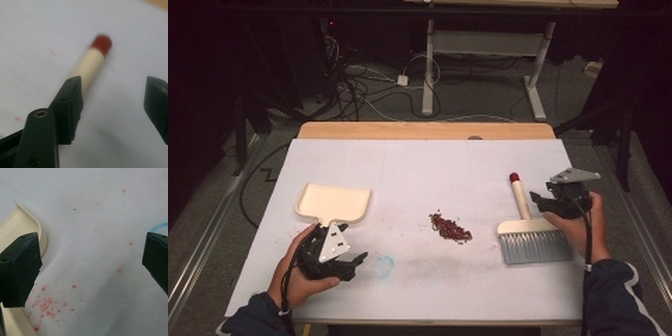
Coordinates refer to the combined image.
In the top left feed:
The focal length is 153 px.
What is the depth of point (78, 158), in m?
0.125
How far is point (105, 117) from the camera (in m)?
0.147
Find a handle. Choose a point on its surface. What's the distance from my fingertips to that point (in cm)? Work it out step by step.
Where the fingertips would meet: at (113, 92), depth: about 11.2 cm
Handle: at (88, 68), depth: about 16.0 cm
Ahead = object depth - fingertip depth = 16.0 - 11.2 = 4.8 cm
Right of the fingertips: about -2.2 cm
Down from the fingertips: about -2.2 cm
Straight-line distance = sqrt(ahead^2 + right^2 + down^2) = sqrt(4.8^2 + (-2.2)^2 + (-2.2)^2) = 5.7 cm
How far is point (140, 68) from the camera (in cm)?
18.6
